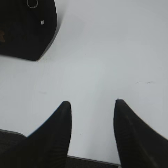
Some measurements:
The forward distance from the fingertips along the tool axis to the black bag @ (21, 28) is 30 cm.
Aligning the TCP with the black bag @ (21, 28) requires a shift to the left.
